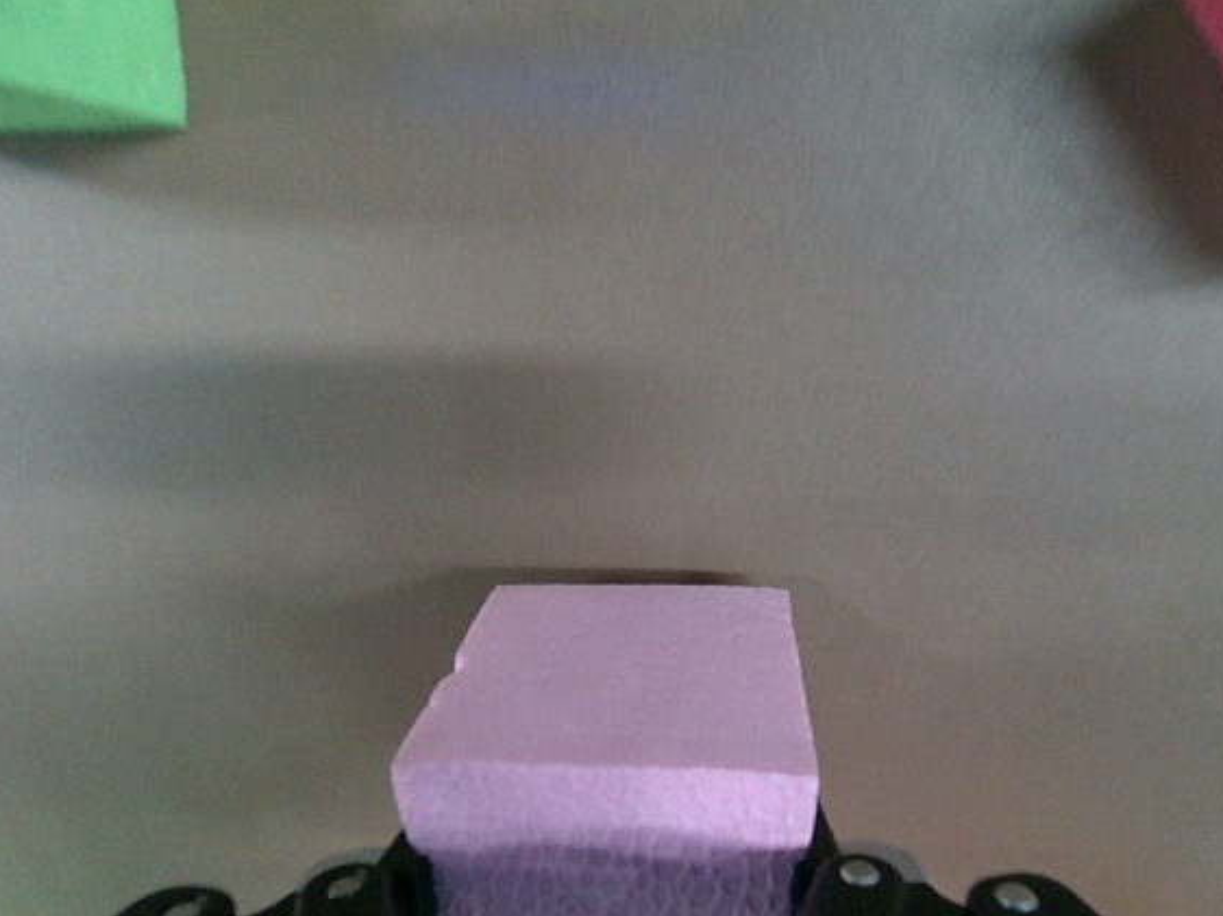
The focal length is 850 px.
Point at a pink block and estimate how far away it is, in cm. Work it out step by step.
Location: (606, 775)
Edge pixels: (397, 794), (817, 794)
Apparent span = 817 − 397 = 420 px
Actual span ≈ 5.7 cm
Distance from the camera = focal length × actual span / apparent span = 850 × 5.7 / 420 = 11.5 cm
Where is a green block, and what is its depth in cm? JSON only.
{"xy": [79, 33], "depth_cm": 14.9}
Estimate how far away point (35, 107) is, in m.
0.16
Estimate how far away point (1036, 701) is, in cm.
19.5
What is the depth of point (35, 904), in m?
0.23
